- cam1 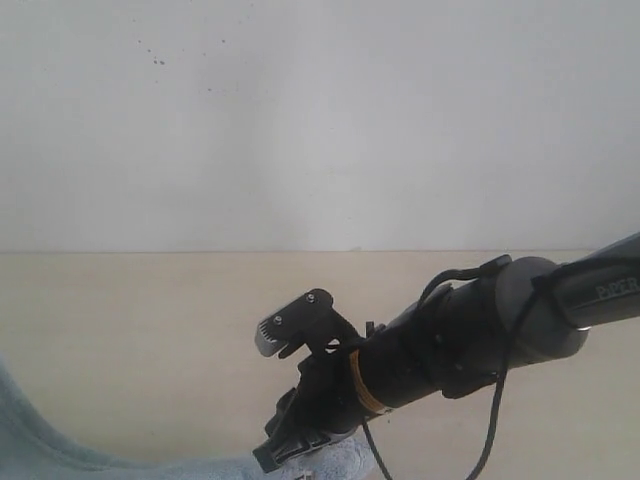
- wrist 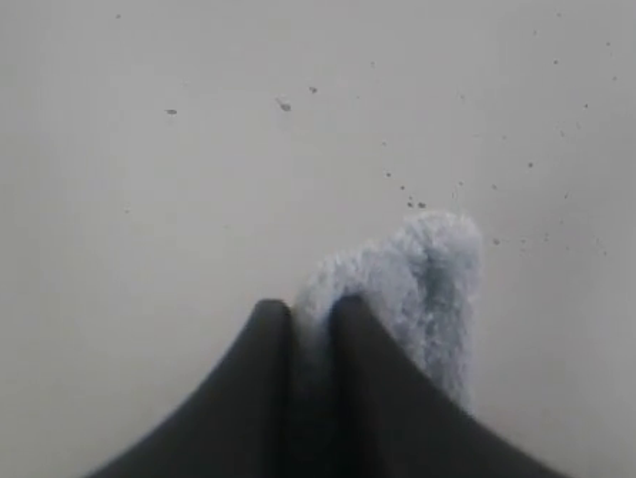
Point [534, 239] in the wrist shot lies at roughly sixty-one centimetres from the camera.
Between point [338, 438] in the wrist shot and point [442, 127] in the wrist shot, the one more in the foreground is point [338, 438] in the wrist shot.
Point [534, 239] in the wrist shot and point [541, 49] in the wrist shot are sixteen centimetres apart.
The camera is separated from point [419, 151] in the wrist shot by fifty-nine centimetres.
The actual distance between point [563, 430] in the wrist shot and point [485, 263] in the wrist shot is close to nineteen centimetres.
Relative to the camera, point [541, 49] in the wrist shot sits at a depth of fifty-six centimetres.
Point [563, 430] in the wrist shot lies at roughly sixty-eight centimetres from the camera.
